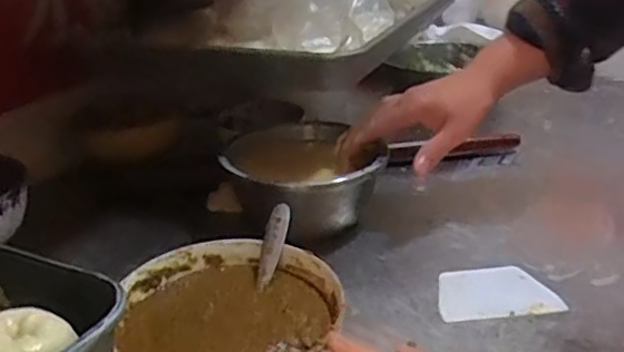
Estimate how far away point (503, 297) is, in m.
0.64
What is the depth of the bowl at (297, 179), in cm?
76.8
